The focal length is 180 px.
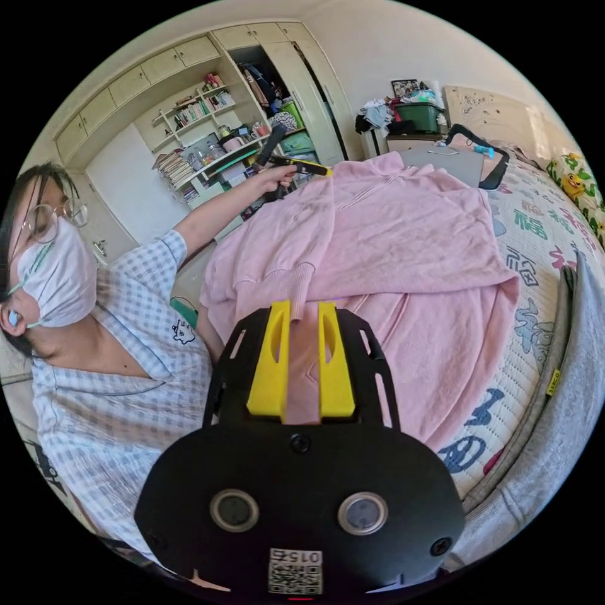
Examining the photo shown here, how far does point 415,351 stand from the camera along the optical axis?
0.531 ft

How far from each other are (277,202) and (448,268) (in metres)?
0.56

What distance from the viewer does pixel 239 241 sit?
1.556ft

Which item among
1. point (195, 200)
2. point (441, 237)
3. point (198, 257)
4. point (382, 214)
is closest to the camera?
point (441, 237)

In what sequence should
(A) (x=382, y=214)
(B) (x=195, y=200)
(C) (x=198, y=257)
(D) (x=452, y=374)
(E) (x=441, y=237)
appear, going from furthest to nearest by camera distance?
(C) (x=198, y=257) → (B) (x=195, y=200) → (A) (x=382, y=214) → (E) (x=441, y=237) → (D) (x=452, y=374)

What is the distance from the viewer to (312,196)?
0.51 m

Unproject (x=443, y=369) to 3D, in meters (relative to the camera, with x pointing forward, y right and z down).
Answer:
(0.141, 0.148, 0.065)

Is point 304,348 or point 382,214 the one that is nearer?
point 304,348

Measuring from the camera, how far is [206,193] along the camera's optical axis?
5.771 feet

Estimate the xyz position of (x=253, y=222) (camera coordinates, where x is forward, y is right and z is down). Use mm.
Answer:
(488, -142, -251)

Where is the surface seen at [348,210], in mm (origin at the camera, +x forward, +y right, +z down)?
(377, 113, -224)

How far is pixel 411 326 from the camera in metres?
0.18

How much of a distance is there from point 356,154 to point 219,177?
217.3cm

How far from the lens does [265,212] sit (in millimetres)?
507

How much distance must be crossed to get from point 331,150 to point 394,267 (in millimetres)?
2984

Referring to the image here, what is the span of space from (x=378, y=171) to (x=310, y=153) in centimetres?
235.9

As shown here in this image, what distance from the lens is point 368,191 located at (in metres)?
0.41

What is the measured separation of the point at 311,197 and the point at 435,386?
571 millimetres

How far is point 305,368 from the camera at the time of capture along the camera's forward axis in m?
0.18

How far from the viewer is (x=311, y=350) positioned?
192 mm

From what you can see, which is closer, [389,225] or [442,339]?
[442,339]

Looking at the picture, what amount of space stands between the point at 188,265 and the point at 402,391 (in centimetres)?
323.9

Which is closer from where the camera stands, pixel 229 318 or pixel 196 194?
pixel 229 318
